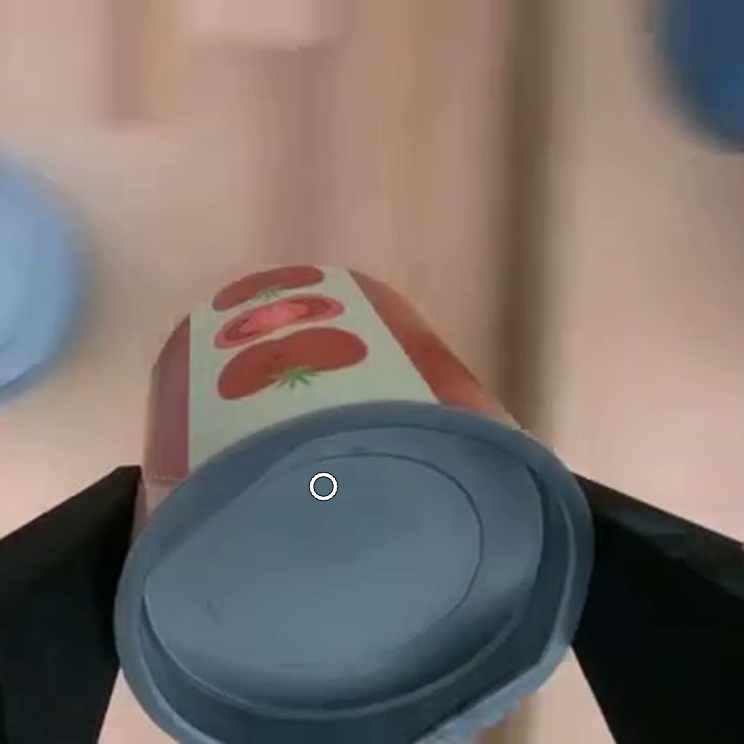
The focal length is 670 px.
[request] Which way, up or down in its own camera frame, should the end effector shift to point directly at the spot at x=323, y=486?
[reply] up
